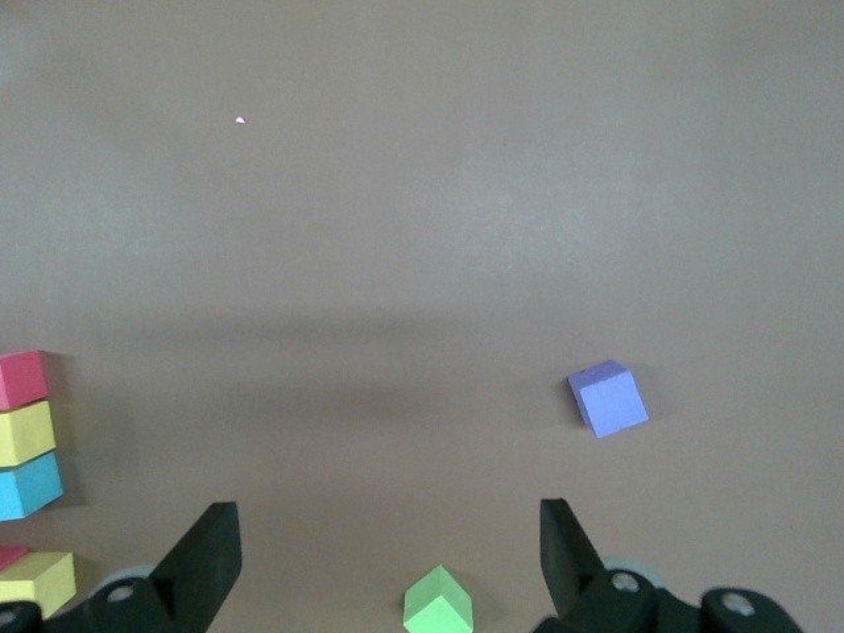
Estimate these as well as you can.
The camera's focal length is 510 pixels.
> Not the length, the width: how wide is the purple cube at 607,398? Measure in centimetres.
6.5 cm, roughly.
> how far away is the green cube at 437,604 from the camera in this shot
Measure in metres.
It's about 0.581 m away.
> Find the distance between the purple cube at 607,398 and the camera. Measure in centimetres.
54.5 cm.
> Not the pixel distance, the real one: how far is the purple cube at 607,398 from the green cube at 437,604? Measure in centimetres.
Best guess: 30.5 cm.
